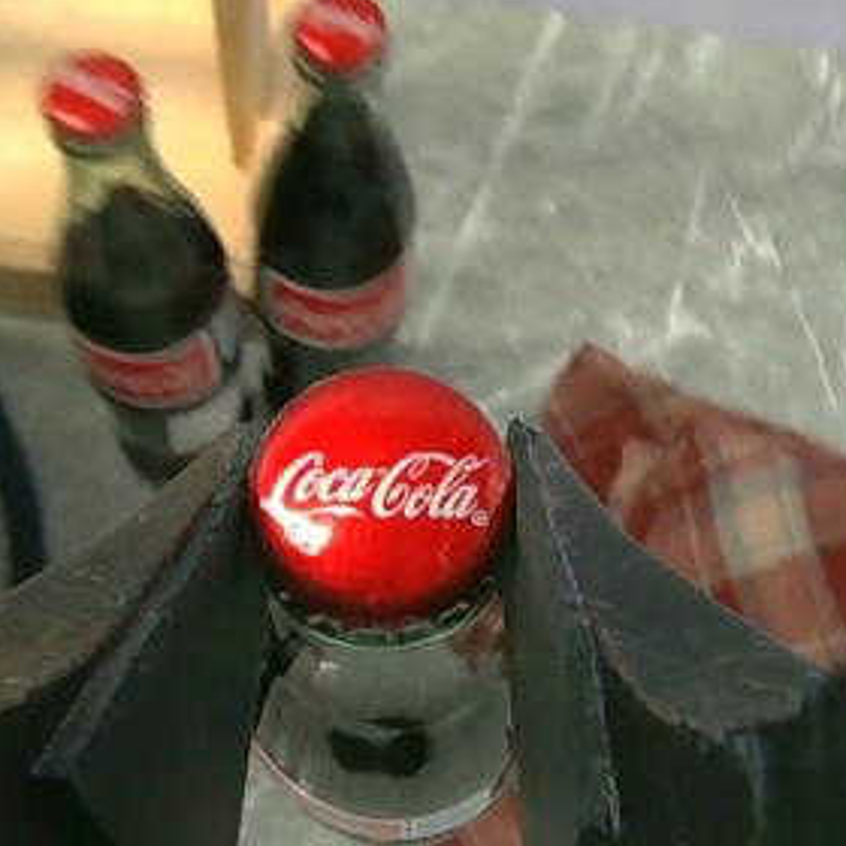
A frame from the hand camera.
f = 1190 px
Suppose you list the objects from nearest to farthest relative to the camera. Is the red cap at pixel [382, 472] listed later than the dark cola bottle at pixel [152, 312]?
no

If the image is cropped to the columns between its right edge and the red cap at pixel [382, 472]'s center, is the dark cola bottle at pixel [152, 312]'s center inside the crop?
no

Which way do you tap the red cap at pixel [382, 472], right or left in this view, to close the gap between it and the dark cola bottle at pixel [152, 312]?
left

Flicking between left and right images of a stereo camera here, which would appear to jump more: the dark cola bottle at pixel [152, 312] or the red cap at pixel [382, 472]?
the red cap

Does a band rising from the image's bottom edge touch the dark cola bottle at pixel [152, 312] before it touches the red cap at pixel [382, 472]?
no

